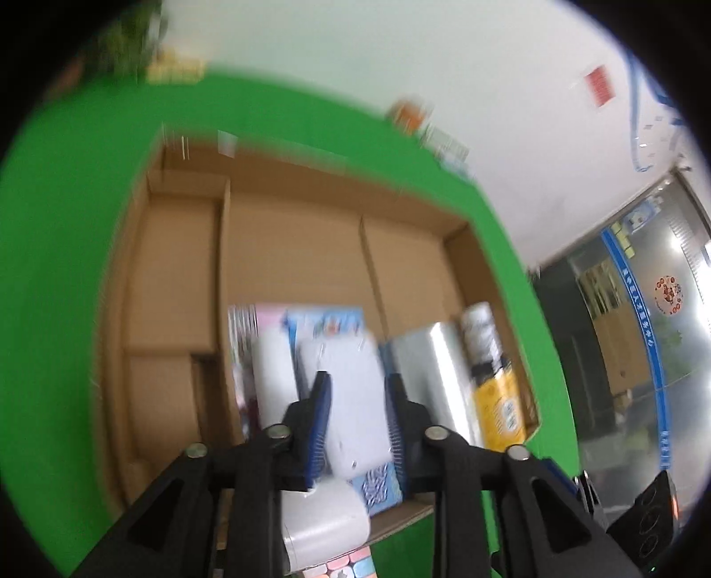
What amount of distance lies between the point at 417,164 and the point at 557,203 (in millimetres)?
1297

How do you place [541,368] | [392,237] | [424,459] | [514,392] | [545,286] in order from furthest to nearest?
1. [545,286]
2. [541,368]
3. [392,237]
4. [514,392]
5. [424,459]

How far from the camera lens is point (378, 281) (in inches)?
12.88

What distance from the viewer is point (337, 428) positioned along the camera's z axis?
0.172 metres

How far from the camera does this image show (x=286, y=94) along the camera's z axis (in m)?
0.453

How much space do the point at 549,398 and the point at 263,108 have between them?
844 millimetres

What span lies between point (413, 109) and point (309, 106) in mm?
341

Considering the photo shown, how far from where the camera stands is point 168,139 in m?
0.172

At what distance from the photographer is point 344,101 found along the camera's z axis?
57.9cm

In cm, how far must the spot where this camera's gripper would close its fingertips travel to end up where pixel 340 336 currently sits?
8.4

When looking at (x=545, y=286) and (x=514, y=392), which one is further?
(x=545, y=286)

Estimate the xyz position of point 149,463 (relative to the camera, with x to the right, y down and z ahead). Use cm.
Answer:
(-13.4, 10.2, 11.9)

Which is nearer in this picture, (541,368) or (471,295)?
(471,295)

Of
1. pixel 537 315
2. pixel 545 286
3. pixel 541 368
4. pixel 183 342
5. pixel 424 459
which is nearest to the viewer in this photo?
pixel 424 459

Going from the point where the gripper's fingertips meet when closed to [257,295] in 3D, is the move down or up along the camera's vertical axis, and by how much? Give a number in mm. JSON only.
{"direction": "up", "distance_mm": 44}

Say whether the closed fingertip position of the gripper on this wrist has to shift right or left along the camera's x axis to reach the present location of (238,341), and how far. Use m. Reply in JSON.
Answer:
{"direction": "left", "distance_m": 0.085}

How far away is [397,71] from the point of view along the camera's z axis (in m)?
0.547

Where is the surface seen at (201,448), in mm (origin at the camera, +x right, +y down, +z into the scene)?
(-45, 41, 63)

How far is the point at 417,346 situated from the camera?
0.217 m

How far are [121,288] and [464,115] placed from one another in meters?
1.010

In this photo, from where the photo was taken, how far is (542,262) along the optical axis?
2041 mm

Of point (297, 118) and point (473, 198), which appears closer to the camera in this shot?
point (297, 118)

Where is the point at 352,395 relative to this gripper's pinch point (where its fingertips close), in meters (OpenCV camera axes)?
(-0.002, 0.030, 0.060)

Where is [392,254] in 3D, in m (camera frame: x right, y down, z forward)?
(0.050, -0.069, 0.363)

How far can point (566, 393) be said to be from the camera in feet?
1.833

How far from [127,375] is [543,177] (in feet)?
5.262

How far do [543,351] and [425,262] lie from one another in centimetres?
42.7
